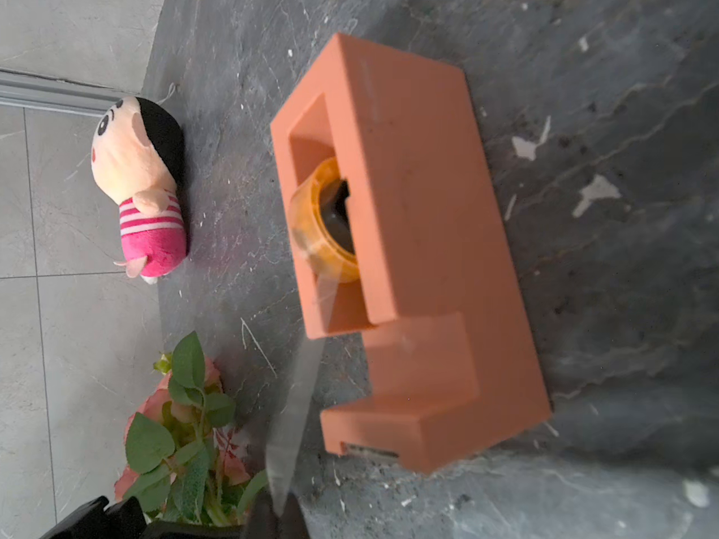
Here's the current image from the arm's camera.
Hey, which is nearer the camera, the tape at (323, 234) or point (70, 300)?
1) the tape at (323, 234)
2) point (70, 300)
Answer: 1
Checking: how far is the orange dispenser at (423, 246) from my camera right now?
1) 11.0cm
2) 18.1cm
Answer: 1
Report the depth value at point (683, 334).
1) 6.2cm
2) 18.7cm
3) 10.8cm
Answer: 3
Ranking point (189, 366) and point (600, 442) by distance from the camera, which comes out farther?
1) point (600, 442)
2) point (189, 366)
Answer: 2
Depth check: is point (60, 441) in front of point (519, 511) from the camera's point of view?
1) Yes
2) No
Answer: 2
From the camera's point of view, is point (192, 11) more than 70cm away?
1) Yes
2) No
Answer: 2
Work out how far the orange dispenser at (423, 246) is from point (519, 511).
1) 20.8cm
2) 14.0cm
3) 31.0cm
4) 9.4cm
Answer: 4
